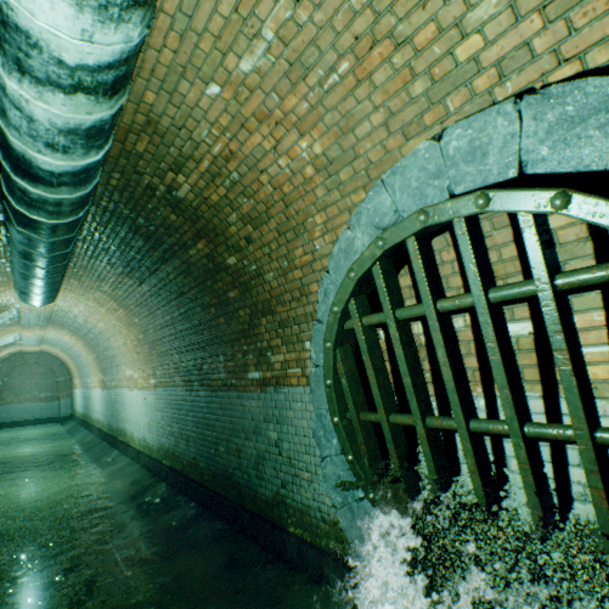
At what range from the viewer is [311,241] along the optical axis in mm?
3669

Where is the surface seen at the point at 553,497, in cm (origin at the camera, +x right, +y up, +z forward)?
(142, -111, 223)

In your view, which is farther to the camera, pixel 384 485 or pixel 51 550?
pixel 51 550

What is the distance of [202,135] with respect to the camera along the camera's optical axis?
3.48m

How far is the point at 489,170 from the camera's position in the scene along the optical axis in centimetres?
217

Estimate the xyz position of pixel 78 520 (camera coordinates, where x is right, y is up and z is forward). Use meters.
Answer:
(-4.27, -4.09, 6.88)

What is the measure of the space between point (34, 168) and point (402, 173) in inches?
91.1

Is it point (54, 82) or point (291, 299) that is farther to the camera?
point (291, 299)

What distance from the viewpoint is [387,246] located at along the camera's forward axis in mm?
2354

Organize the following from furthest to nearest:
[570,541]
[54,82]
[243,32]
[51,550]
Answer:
[51,550] > [243,32] > [570,541] > [54,82]

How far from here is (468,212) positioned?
1949 millimetres

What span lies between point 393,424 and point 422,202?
1.51 metres

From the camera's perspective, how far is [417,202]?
2.53 meters

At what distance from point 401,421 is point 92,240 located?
5.60m

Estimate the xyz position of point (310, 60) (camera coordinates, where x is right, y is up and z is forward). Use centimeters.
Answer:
(3, 155, 260)

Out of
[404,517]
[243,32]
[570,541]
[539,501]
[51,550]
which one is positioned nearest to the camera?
[539,501]

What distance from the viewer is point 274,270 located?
14.0ft

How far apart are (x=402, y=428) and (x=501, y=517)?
0.77 meters

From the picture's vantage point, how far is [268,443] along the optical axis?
4.74m

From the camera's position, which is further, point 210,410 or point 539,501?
point 210,410

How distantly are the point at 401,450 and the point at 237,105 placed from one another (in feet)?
9.41

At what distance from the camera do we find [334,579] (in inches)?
138

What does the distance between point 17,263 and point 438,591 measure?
5.31 metres
